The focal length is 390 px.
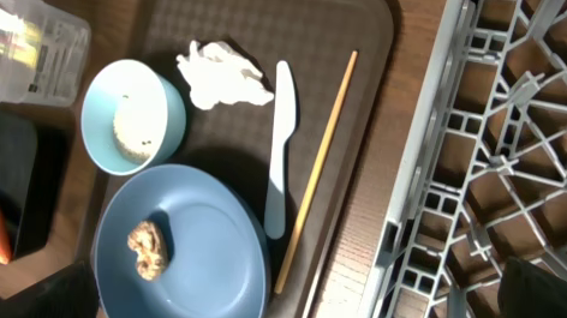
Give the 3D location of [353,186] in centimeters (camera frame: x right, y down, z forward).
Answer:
(6.4, 2.5, 35.3)

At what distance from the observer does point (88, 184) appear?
19.48 inches

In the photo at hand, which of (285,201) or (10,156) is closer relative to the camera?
(285,201)

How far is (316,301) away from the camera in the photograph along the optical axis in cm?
36.6

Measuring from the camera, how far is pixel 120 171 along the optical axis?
41.9 cm

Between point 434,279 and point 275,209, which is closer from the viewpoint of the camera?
point 434,279

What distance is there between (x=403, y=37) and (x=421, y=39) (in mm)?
16

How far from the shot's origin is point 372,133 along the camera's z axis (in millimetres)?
346

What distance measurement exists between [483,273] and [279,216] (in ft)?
0.600

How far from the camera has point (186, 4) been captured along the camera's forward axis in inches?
17.11

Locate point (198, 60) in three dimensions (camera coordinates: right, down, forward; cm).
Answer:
(-8.6, -10.1, 40.0)

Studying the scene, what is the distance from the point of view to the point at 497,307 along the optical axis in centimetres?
8.8

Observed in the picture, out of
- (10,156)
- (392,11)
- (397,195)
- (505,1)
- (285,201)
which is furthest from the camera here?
(10,156)

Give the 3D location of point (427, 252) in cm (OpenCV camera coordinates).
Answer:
(11.6, 7.6, 31.1)

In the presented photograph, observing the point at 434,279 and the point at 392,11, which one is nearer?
the point at 434,279

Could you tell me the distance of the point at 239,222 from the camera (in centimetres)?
39.3

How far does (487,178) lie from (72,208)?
0.477m

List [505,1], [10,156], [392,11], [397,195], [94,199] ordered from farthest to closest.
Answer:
[10,156] → [94,199] → [392,11] → [505,1] → [397,195]

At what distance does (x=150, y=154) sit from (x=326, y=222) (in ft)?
0.679

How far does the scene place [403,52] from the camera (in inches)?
13.28

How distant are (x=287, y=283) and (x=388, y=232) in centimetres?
15.7

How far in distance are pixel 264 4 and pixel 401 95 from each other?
0.554 ft

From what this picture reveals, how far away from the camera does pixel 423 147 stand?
0.810ft
